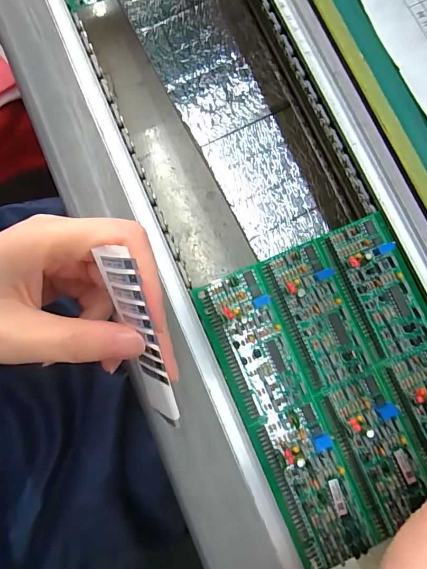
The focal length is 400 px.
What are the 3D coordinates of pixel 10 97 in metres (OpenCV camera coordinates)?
(-0.282, -0.261, 0.533)

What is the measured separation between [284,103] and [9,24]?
22.2cm

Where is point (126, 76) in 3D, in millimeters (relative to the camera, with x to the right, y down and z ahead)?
(-83, -199, 363)

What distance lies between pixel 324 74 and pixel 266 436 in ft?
0.73

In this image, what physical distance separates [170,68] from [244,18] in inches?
3.53

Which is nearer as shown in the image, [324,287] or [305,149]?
[324,287]

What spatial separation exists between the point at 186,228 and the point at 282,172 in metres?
0.10

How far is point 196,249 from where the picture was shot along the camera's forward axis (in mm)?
351

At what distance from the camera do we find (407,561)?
182 millimetres

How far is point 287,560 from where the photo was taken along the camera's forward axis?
0.23 m

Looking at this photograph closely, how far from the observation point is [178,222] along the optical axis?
13.81 inches

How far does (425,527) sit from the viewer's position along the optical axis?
188mm

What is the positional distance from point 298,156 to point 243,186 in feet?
0.19

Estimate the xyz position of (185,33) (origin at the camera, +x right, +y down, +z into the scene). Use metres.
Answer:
(-0.026, -0.238, 0.353)

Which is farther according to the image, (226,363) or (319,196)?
(319,196)

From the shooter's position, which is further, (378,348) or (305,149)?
(305,149)

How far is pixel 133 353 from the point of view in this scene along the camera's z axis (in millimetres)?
173

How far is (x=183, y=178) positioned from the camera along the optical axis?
35.5 centimetres

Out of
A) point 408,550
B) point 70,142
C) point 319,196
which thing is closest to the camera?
point 408,550

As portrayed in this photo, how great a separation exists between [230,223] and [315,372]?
0.16m

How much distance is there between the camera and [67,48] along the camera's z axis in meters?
0.24

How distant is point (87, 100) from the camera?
0.24m

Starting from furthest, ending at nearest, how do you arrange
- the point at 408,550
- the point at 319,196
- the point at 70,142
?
the point at 319,196
the point at 70,142
the point at 408,550
